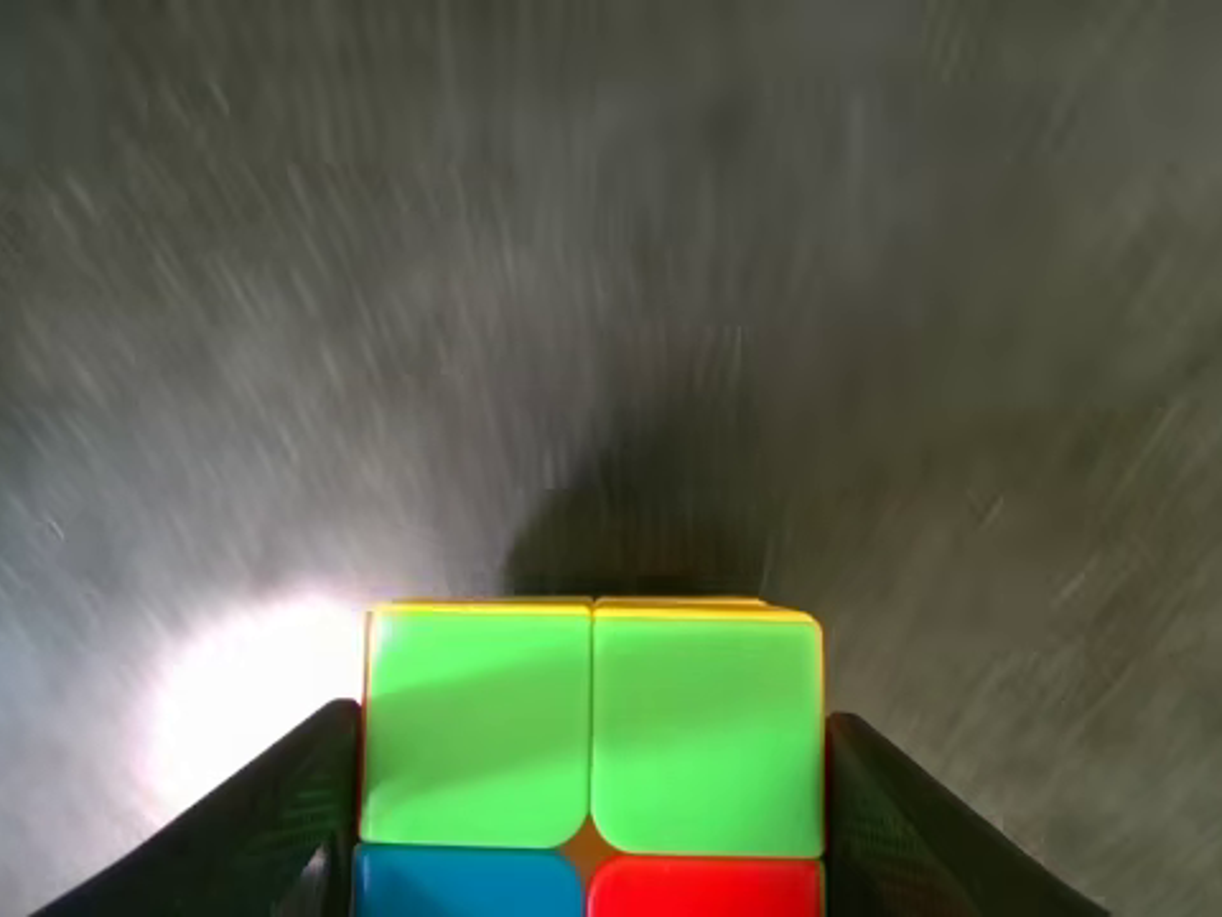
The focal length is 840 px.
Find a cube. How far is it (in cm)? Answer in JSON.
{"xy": [479, 663], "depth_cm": 8.6}
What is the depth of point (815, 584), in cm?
16.4
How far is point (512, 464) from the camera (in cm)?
16.5
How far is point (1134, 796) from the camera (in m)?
0.16
